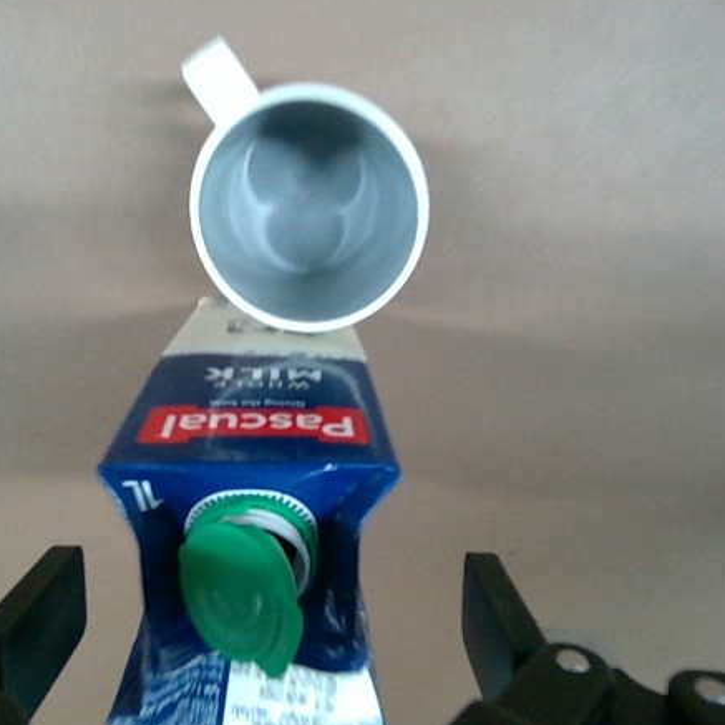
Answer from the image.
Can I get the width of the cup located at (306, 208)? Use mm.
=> 79 millimeters
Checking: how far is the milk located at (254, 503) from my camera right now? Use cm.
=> 14.6 centimeters
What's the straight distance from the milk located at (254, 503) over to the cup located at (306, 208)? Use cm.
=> 19.0 centimeters
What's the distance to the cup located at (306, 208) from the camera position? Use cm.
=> 30.7 centimeters
